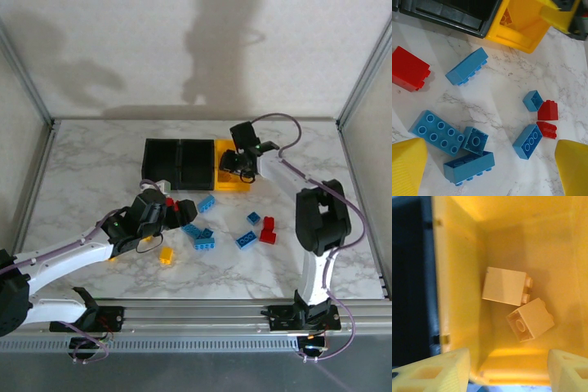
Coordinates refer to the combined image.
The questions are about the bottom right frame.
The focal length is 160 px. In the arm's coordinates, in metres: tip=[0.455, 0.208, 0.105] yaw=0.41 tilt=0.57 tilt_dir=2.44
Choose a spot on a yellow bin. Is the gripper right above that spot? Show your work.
Yellow bin: at (582, 277)
Spot straight below the gripper: (528, 337)
Gap right in the image ≈ 0.050 m
Gap up in the image ≈ 0.056 m
Image right, in the arm's axes = (cos(yaw), sin(yaw)) = (cos(0.41), sin(0.41)) = (0.917, 0.399)
Image up, in the arm's axes = (-sin(yaw), cos(yaw)) = (-0.399, 0.917)
Move = gap right × image right + gap up × image up = 0.050 × (0.917, 0.399) + 0.056 × (-0.399, 0.917) = (0.024, 0.071) m
Target = tip + move = (0.455, 0.208) + (0.024, 0.071) = (0.479, 0.279) m
Distance to move = √(0.024² + 0.071²) = 0.075 m
Lined up (within 0.02 m)? 0.075 ≥ 0.02, so no
